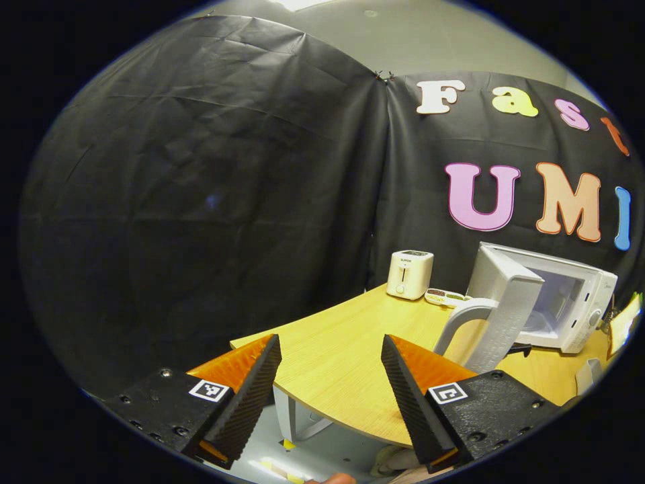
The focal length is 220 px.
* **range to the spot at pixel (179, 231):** 37.9 cm
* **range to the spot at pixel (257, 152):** 48.5 cm
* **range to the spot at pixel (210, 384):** 6.4 cm
